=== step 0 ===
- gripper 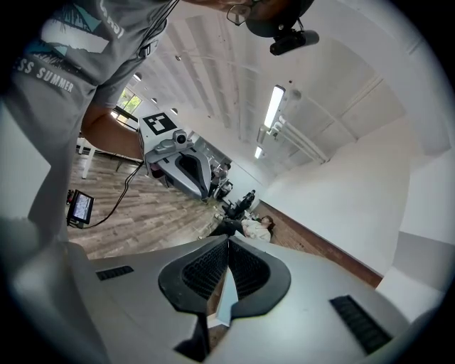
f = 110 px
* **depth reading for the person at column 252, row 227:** 2.09 m.
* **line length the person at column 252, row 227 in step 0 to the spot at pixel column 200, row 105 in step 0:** 5.58 m.
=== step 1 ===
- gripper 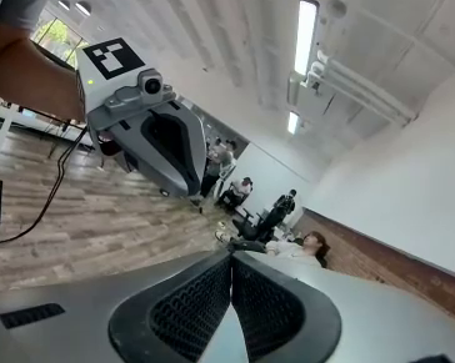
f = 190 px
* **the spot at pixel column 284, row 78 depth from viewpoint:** 3.68 m.
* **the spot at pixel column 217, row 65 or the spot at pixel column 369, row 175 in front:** The spot at pixel column 369, row 175.
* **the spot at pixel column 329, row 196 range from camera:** 3.21 m.
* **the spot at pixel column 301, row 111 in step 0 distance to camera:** 1.75 m.
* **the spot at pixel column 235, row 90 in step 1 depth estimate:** 5.27 m.
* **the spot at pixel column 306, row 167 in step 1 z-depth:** 4.93 m.
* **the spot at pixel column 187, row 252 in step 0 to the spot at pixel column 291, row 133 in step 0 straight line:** 2.50 m.
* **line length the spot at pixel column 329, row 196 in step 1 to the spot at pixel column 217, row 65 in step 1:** 4.47 m.
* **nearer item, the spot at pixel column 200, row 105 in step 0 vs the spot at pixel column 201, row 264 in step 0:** The spot at pixel column 201, row 264 in step 0.
